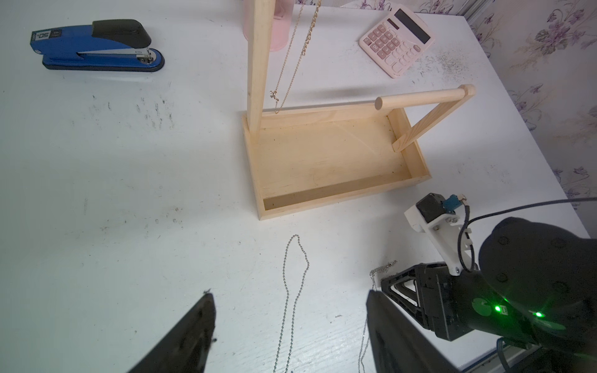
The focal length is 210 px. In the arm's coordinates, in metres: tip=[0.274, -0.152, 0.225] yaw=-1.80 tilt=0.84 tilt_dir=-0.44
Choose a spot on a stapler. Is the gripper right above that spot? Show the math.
Stapler: at (108, 44)
Spot straight below the gripper: (259, 278)
Gap right in the picture ≈ -0.234 m
Gap up in the picture ≈ 0.293 m
Picture right, in the arm's axes = (cos(yaw), sin(yaw)) = (cos(-1.80), sin(-1.80)) = (-0.227, -0.974)
Picture up, in the arm's axes = (-sin(yaw), cos(yaw)) = (0.974, -0.227)
Move = gap right × picture right + gap up × picture up = -0.234 × (-0.227, -0.974) + 0.293 × (0.974, -0.227) = (0.338, 0.161) m
New position = tip + move = (0.274, -0.152) + (0.338, 0.161) = (0.612, 0.009) m
Length of the move = √(0.338² + 0.161²) = 0.374 m
Lined up (within 0.02 m)? 0.374 ≥ 0.02, so no
